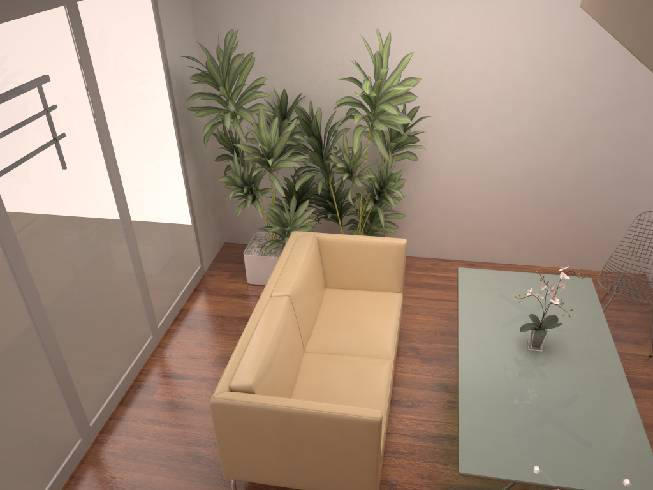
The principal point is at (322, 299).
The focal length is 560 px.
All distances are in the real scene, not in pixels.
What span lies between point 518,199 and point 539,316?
5.14 ft

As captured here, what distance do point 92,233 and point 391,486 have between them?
2345 millimetres

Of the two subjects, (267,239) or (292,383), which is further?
(267,239)

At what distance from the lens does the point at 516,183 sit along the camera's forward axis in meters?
4.79

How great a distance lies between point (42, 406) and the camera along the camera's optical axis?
3.10 meters

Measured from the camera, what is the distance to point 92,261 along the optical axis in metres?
3.44

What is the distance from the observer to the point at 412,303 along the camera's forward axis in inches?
188

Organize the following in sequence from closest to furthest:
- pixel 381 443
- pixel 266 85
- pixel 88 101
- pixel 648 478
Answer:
pixel 648 478 < pixel 381 443 < pixel 88 101 < pixel 266 85

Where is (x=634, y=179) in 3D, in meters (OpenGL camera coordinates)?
(2.55, 0.98, -4.59)

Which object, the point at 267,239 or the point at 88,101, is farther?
the point at 267,239

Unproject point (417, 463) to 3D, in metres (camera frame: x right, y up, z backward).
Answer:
(0.58, -1.00, -3.43)

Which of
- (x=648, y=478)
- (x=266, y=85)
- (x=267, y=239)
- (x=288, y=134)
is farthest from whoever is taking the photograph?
(x=267, y=239)

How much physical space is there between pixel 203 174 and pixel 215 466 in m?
2.69

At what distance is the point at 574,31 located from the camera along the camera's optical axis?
4.07 metres

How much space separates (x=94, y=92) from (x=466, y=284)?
269 centimetres

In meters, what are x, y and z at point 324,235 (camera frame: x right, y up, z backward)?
(0.02, 0.47, -4.14)

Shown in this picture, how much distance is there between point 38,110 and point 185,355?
2041 mm

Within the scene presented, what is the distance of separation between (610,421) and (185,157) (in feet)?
11.8

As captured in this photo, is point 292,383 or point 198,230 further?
point 198,230

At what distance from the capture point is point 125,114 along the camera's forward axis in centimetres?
366

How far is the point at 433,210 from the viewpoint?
508 centimetres

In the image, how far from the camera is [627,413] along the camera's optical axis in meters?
2.98

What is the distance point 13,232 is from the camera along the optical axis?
2.75 metres
